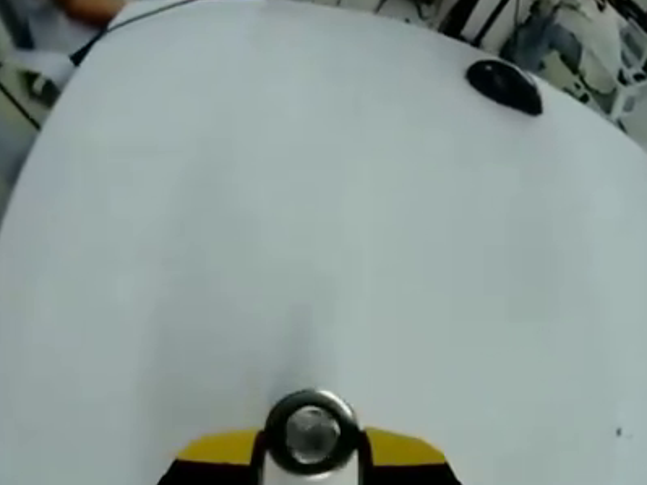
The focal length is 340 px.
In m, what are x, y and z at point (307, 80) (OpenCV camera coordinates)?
(-0.012, -0.145, 0.283)

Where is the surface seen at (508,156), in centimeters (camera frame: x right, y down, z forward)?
(18.4, -9.0, 30.1)

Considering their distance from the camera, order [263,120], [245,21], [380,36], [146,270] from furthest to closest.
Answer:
[380,36] → [245,21] → [263,120] → [146,270]

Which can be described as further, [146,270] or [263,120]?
[263,120]

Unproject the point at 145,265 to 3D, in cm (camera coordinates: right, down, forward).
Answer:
(-11.2, 1.2, 19.6)

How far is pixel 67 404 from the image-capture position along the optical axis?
15.1 centimetres

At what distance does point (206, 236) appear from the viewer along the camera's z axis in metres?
0.211

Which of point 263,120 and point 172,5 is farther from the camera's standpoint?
point 172,5

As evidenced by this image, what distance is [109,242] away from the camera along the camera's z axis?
0.196 m

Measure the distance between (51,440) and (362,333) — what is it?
0.217m

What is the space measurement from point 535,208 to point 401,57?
206 mm

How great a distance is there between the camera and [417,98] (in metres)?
0.303

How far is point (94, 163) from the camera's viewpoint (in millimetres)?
216

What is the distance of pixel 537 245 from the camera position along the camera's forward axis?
0.266 m

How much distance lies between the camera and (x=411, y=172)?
26.3cm

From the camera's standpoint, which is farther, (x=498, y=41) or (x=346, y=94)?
(x=498, y=41)

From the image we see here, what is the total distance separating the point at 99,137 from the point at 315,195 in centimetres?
18.2

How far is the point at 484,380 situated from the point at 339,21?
15.04 inches

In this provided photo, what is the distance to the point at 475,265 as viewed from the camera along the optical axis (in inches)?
9.55

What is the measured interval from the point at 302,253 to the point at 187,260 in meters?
0.073

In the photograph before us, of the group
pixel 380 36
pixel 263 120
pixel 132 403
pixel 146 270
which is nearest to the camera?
pixel 132 403

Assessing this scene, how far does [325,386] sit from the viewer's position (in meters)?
0.189

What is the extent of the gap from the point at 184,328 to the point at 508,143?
33.7 centimetres
